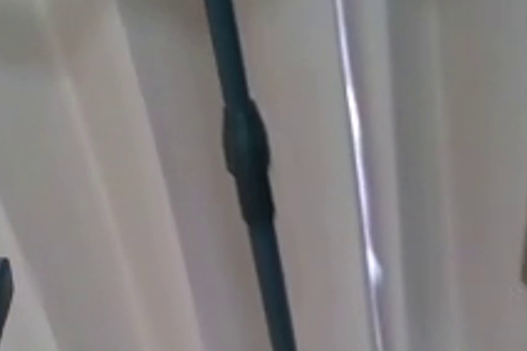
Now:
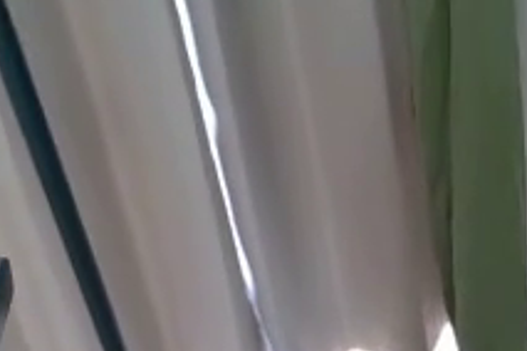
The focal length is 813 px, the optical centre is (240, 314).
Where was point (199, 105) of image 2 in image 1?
[366, 262]
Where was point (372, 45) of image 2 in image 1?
out of view
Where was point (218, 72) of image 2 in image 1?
[388, 235]
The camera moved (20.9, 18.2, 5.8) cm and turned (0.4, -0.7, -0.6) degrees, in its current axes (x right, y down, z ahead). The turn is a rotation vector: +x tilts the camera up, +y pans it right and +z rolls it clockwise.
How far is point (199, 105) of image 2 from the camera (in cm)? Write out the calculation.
Match in image 1: (366, 262)
Lens distortion: small
Corrected for the turn = (366, 262) rotated by (-0.4, 0.7, 0.6) degrees = (377, 269)
Parallax in x = 377 - 199 = 178 px
Pixels from centre = 377 - 240 = 137 px
Depth = (focal length * move right - pixels from centre * move ahead) / parallax = (813 * 20.9 - 137 * 5.8) / 178 = (16991.7 - 794.6) / 178 = 16197.1 / 178 = 91.0 cm
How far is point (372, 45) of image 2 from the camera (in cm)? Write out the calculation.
Match in image 1: out of view, so can't triangulate
Depth ~ 89.3 cm
